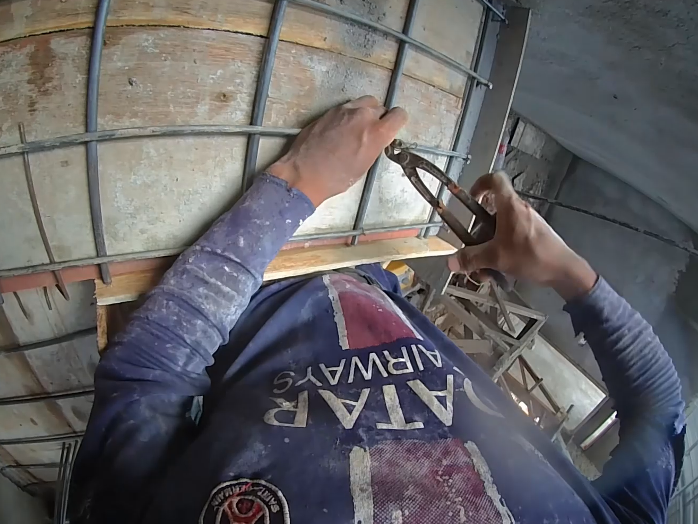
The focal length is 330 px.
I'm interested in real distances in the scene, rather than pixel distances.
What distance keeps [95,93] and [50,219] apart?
129mm

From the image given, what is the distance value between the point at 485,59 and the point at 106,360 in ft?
2.143

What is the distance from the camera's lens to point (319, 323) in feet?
1.012

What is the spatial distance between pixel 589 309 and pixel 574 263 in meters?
0.048

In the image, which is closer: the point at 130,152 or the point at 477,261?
the point at 130,152

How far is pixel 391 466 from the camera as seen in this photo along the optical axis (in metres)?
0.157

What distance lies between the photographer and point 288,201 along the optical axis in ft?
0.936

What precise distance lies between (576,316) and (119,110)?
485 millimetres

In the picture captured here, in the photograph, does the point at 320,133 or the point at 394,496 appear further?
the point at 320,133

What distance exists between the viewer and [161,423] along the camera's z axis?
0.607 ft

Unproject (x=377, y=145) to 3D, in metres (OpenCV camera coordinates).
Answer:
(0.029, -0.109, 0.294)

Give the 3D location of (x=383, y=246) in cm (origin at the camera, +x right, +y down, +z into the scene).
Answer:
(5.5, -2.4, 51.1)

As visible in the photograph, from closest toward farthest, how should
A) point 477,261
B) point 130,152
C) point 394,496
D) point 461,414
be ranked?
point 394,496
point 461,414
point 130,152
point 477,261

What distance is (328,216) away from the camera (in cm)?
42.1

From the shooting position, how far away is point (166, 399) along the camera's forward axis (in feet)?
0.689

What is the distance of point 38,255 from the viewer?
0.693 feet

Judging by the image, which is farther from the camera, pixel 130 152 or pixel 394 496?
pixel 130 152

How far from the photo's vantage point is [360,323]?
11.66 inches

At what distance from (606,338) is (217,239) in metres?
0.390

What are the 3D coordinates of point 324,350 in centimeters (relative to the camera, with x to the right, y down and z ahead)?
(-2.0, 7.7, 27.5)

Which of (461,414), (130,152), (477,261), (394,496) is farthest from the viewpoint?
(477,261)

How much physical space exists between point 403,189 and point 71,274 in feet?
1.510

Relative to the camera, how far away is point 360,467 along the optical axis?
15.5 centimetres
